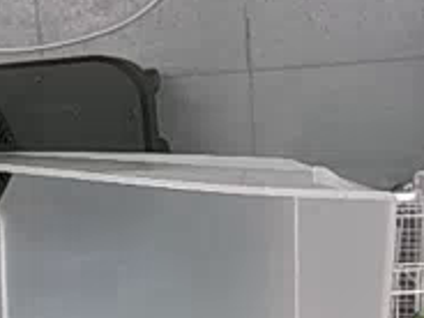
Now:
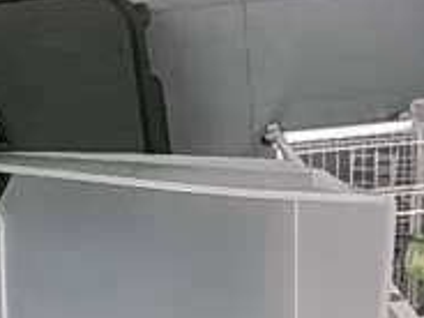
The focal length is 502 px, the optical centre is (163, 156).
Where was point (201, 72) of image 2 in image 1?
[208, 136]
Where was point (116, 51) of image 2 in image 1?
[126, 117]
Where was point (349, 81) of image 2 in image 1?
[353, 151]
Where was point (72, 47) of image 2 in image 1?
[83, 111]
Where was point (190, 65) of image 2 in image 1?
[197, 129]
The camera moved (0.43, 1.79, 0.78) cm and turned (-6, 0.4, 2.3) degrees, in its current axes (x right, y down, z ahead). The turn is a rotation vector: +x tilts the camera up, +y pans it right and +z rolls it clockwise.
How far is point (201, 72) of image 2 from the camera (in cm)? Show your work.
Same point in image 1: (208, 136)
Lens distortion: small
With the camera's turn undone = (208, 136) rotated by (6, -0.4, -2.3) degrees = (203, 81)
Shift in y = 81 - 72 = 9 px, too small to triangulate
Depth by eye ≈ 100.7 cm
